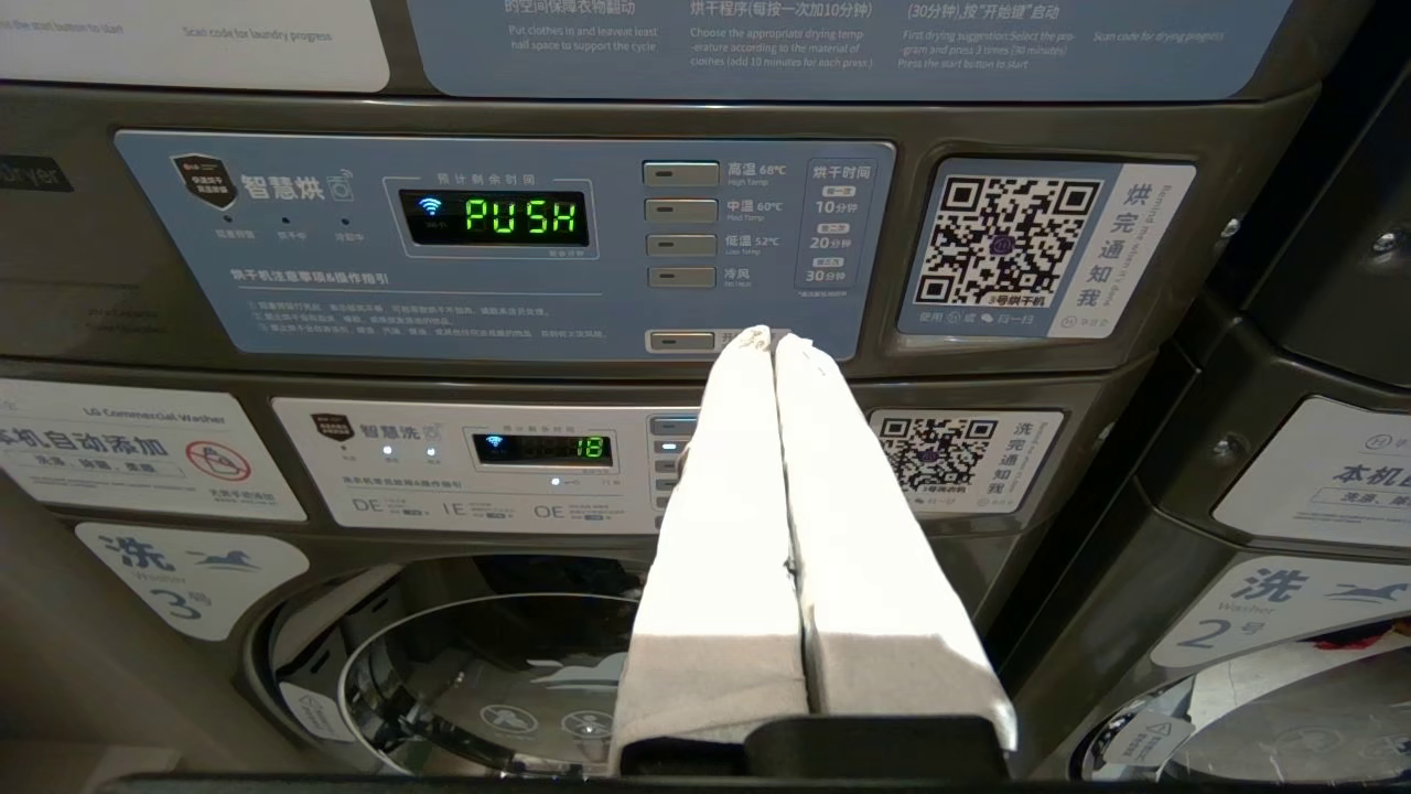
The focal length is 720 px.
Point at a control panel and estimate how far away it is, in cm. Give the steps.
Position in the image: (496, 242)
Opposite edges: (174, 243), (874, 254)
Apparent size = √((874 - 174)² + (254 - 243)²) = 700 px
True size ≈ 28.1 cm
Distance = focal length × true size / apparent size = 720 × 28.1 / 700 = 28.9 cm
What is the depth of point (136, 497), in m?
0.42
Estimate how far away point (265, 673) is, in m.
0.60
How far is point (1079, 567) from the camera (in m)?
0.54
